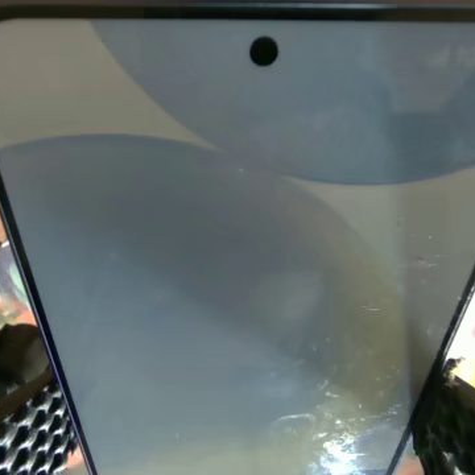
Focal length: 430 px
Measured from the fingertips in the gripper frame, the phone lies 0.5 cm to the right, 5.6 cm up and 1.3 cm back.
